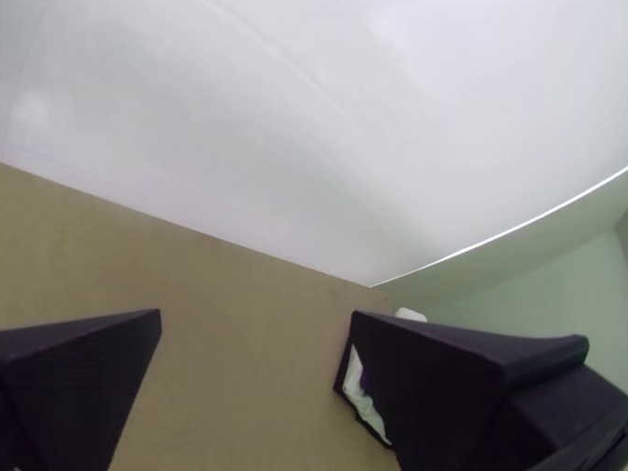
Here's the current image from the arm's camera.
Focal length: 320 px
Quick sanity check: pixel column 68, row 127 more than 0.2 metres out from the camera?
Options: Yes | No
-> Yes
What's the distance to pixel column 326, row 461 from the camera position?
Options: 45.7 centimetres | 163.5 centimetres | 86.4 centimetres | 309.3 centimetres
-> 45.7 centimetres
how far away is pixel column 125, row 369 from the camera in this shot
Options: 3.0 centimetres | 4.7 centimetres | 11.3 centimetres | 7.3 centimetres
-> 7.3 centimetres
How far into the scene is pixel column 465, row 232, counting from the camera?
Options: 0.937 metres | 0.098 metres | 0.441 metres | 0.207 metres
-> 0.937 metres
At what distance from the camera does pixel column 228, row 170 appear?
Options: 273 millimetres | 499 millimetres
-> 499 millimetres
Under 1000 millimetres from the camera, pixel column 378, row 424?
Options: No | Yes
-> Yes
